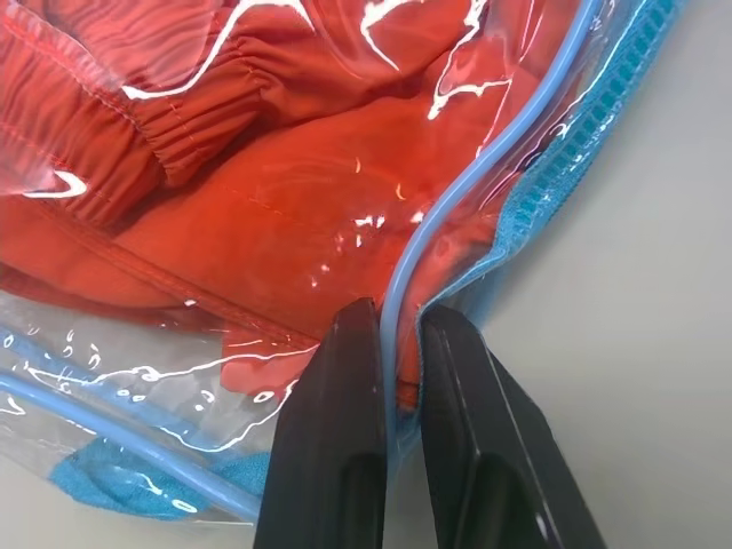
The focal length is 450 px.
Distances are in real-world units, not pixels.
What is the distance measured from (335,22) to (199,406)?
0.095 m

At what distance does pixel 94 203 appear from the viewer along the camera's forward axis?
0.107 metres

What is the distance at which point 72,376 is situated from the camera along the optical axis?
120mm

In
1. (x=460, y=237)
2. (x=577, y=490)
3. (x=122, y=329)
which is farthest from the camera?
(x=122, y=329)

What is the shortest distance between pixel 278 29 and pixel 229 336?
72 mm

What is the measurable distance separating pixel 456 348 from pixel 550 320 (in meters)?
0.038

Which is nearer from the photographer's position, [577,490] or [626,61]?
[577,490]

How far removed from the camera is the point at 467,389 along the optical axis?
6.7 centimetres

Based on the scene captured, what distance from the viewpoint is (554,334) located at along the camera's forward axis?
0.099 m

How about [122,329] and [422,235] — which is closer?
[422,235]

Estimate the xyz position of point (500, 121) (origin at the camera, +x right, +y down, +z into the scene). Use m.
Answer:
(0.029, -0.033, 0.096)

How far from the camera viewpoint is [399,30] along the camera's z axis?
10.2 centimetres

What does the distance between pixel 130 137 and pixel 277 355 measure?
0.194 feet

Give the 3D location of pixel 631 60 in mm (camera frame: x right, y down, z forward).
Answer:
(54, -44, 90)

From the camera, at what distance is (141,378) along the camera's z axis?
11.5 cm

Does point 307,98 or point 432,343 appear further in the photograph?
point 307,98

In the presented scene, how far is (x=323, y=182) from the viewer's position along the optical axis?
10.3 cm

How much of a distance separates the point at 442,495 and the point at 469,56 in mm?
90

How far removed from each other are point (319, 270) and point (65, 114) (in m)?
0.068

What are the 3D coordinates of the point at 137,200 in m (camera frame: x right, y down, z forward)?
(-0.055, -0.018, 0.109)

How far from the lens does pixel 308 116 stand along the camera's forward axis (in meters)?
0.106

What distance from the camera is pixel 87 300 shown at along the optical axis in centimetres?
12.1

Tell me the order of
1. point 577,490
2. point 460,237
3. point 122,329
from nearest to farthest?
point 577,490, point 460,237, point 122,329
